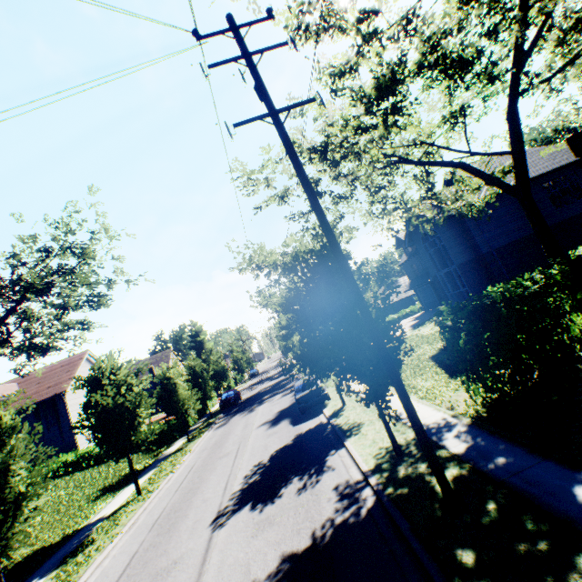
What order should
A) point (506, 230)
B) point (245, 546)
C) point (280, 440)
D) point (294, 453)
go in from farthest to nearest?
point (506, 230), point (280, 440), point (294, 453), point (245, 546)

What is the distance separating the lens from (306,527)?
6.88m

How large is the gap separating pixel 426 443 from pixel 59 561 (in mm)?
13882

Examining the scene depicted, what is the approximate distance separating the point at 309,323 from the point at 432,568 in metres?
5.36

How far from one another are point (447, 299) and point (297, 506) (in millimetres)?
19405

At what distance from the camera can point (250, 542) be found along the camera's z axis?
23.6 feet

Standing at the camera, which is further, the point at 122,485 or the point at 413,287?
the point at 413,287

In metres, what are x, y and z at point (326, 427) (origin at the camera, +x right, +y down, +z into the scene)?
(1.58, 6.17, 13.11)

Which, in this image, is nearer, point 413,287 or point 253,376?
point 413,287

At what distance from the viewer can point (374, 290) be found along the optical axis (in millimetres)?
8891

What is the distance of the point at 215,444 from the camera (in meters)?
18.6

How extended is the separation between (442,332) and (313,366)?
4.44 meters

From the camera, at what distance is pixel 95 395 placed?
43.2ft

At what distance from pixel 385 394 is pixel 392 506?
2291mm

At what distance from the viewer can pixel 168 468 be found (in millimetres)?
16984

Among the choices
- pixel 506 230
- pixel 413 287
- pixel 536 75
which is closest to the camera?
pixel 536 75

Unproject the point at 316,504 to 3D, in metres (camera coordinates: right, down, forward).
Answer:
(0.68, 5.59, 7.63)

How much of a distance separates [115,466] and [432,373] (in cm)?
2437

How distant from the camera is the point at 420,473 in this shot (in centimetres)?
692

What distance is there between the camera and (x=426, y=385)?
42.8ft

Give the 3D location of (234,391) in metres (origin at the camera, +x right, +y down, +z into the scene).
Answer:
(-6.52, 11.52, 33.38)

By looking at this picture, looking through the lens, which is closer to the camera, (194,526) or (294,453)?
(194,526)

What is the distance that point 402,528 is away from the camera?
5.51m
